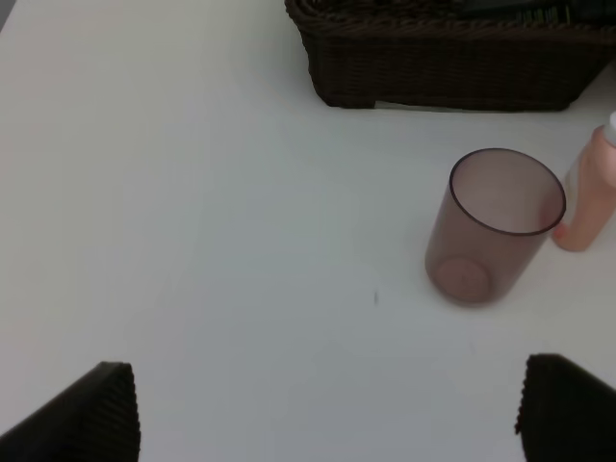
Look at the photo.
### Would tapping the mauve cup from the right move it closer to the middle of the image?
Yes

### If this photo were flipped horizontally, which side would the mauve cup be on, left or right?
Left

